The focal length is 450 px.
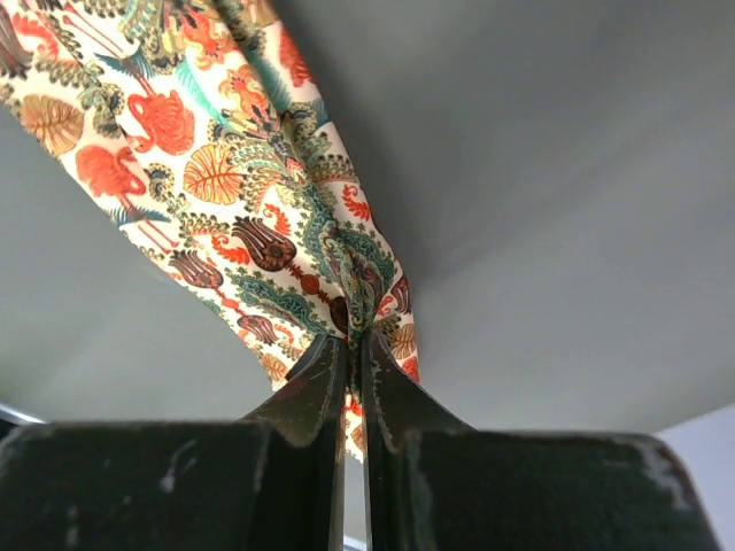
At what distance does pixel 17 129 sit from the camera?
0.389 ft

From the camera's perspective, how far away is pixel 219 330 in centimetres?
17.0

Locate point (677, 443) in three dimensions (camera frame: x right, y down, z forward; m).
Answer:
(0.161, 0.085, 0.231)

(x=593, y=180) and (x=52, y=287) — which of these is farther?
(x=52, y=287)

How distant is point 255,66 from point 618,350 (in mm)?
170

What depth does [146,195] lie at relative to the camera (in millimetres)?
123

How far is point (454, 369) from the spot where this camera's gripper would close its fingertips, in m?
0.058

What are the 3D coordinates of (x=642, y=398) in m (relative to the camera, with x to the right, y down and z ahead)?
(0.127, 0.055, 0.205)

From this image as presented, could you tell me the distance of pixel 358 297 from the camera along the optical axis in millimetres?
128

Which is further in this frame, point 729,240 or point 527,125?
point 729,240

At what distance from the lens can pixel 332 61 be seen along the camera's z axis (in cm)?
11.0

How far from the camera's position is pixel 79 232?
14.0cm

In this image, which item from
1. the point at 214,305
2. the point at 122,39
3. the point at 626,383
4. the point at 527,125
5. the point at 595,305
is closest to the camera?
the point at 122,39

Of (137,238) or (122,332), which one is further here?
(122,332)

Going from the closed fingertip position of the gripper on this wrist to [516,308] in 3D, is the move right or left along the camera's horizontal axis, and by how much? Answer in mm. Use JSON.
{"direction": "right", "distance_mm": 58}

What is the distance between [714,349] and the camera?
183mm

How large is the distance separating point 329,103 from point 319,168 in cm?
1.7

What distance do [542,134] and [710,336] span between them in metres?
0.122

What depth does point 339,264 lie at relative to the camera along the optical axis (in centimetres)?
12.5

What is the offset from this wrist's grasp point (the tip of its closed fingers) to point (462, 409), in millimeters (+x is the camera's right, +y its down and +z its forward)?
(48, 40, 58)

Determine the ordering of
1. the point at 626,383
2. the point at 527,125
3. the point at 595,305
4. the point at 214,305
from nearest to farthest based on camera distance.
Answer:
the point at 527,125 → the point at 214,305 → the point at 595,305 → the point at 626,383

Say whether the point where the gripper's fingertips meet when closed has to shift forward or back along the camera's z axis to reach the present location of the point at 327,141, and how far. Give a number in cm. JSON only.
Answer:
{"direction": "back", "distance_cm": 3.5}

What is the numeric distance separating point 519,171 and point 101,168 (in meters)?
0.116

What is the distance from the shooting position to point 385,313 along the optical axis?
5.48 inches

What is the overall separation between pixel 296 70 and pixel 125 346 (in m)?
0.129

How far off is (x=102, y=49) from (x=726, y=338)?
23.1 centimetres

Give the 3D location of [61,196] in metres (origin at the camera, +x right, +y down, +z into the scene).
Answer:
(-0.091, -0.025, 0.132)
